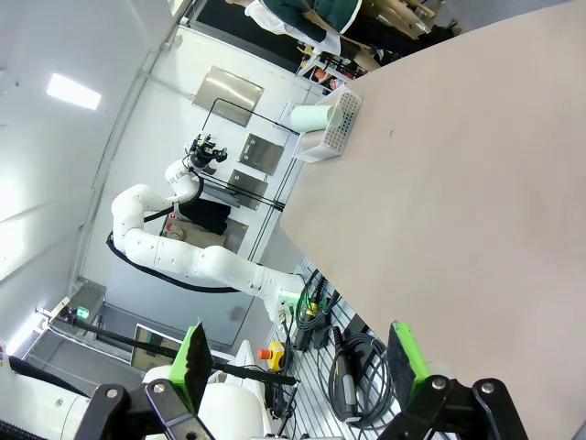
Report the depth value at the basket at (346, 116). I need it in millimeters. 924 mm
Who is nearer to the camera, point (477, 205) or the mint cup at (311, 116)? point (477, 205)
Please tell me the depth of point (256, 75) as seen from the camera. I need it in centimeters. 400.3 cm
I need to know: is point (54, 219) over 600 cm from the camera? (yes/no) no
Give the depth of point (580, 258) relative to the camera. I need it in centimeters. 23.7 cm
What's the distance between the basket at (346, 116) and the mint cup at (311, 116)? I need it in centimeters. 10.9 cm
